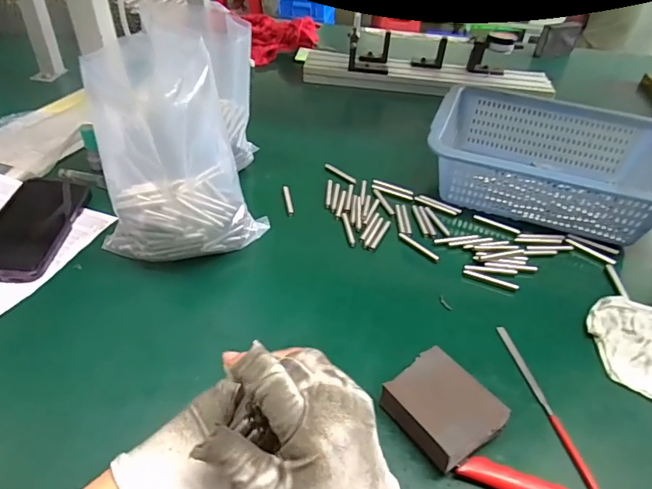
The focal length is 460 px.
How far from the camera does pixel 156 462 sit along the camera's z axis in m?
0.261

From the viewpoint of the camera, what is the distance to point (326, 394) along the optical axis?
263 millimetres

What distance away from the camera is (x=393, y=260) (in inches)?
20.83

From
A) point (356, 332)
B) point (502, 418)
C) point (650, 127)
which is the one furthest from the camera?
point (650, 127)

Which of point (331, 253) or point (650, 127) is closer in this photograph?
point (331, 253)

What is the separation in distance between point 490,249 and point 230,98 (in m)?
0.357

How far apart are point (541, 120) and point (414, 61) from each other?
358 mm

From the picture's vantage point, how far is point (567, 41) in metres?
1.099

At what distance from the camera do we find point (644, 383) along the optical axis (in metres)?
0.417

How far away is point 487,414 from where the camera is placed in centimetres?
35.1

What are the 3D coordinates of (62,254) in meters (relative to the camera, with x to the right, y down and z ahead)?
(-0.295, 0.012, 0.511)

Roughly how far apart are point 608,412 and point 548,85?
2.376 ft

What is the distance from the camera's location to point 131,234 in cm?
47.9

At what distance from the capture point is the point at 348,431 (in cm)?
25.6

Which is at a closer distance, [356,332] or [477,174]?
[356,332]

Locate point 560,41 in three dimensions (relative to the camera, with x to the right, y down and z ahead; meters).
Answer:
(0.564, -0.488, 1.097)

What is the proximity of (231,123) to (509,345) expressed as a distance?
41.2 cm

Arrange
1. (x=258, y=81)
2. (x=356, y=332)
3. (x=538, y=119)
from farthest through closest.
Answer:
(x=258, y=81)
(x=538, y=119)
(x=356, y=332)

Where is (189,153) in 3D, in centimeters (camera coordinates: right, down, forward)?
(-12.1, -8.1, 40.4)

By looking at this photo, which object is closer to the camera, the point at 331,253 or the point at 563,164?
the point at 331,253

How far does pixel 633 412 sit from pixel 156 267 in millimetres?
486

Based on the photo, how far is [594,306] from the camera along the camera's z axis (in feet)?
1.564

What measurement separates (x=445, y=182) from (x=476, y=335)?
226 mm
